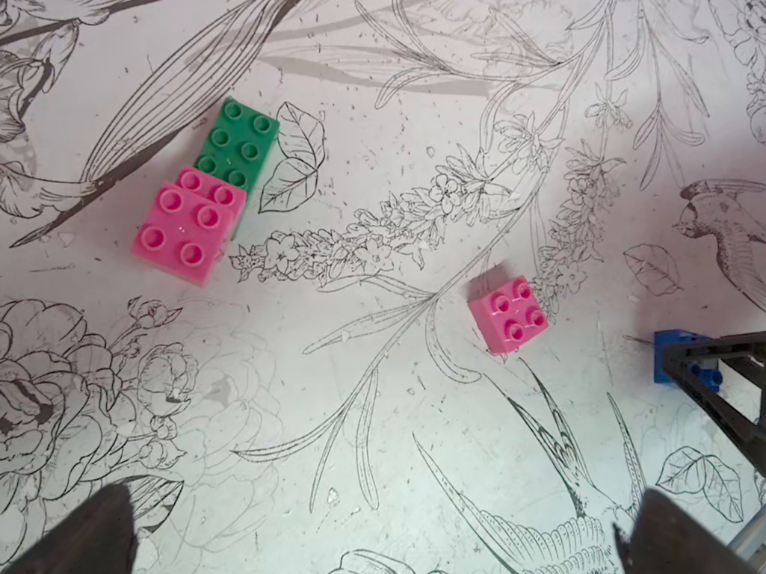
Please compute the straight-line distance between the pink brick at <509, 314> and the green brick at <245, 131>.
0.17 metres
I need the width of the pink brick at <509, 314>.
0.04 metres
